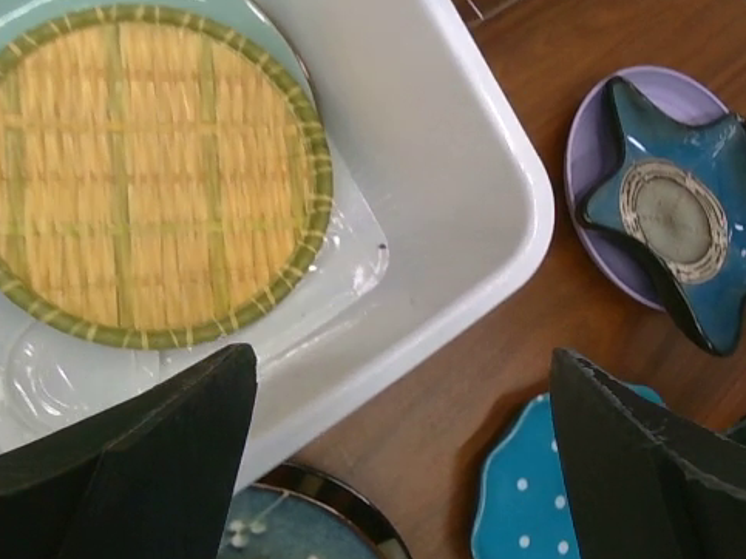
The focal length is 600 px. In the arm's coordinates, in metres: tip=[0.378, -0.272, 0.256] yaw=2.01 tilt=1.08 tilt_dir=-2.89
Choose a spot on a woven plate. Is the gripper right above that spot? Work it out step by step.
Woven plate: pixel (138, 161)
Going straight down, the gripper lands at: (329, 369)
Offset right in the image ≈ -0.088 m
Offset up in the image ≈ 0.110 m
Image right, in the arm's axes = (cos(yaw), sin(yaw)) = (cos(2.01), sin(2.01)) = (-0.425, 0.905)
Image up, in the arm's axes = (-sin(yaw), cos(yaw)) = (-0.905, -0.425)
Move = offset right · image right + offset up · image up = -0.088 · (-0.425, 0.905) + 0.110 · (-0.905, -0.425) = (-0.062, -0.126) m
Goal = tip + move = (0.378, -0.272) + (-0.062, -0.126) = (0.316, -0.398) m
Distance to move = √((-0.062)² + (-0.126)²) = 0.140 m
Lined up (within 0.02 m)? 0.140 ≥ 0.02, so no
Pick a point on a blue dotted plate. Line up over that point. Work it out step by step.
Blue dotted plate: pixel (525, 552)
Going straight down, the gripper lands at: (329, 369)
Offset right in the image ≈ 0.163 m
Offset up in the image ≈ -0.115 m
Image right, in the arm's axes = (cos(yaw), sin(yaw)) = (cos(2.01), sin(2.01)) = (-0.425, 0.905)
Image up, in the arm's axes = (-sin(yaw), cos(yaw)) = (-0.905, -0.425)
Move = offset right · image right + offset up · image up = 0.163 · (-0.425, 0.905) + (-0.115) · (-0.905, -0.425) = (0.035, 0.196) m
Goal = tip + move = (0.378, -0.272) + (0.035, 0.196) = (0.413, -0.076) m
Distance to move = √(0.035² + 0.196²) = 0.199 m
Lined up before the move (within 0.02 m)? 0.199 ≥ 0.02, so no
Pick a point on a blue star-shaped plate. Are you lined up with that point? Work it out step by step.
Blue star-shaped plate: pixel (680, 201)
Going straight down, the gripper lands at: (329, 369)
Offset right in the image ≈ 0.303 m
Offset up in the image ≈ 0.141 m
Image right, in the arm's axes = (cos(yaw), sin(yaw)) = (cos(2.01), sin(2.01)) = (-0.425, 0.905)
Image up, in the arm's axes = (-sin(yaw), cos(yaw)) = (-0.905, -0.425)
Move = offset right · image right + offset up · image up = 0.303 · (-0.425, 0.905) + 0.141 · (-0.905, -0.425) = (-0.256, 0.214) m
Goal = tip + move = (0.378, -0.272) + (-0.256, 0.214) = (0.122, -0.058) m
Distance to move = √((-0.256)² + 0.214²) = 0.334 m
Lined up (within 0.02 m)? 0.334 ≥ 0.02, so no
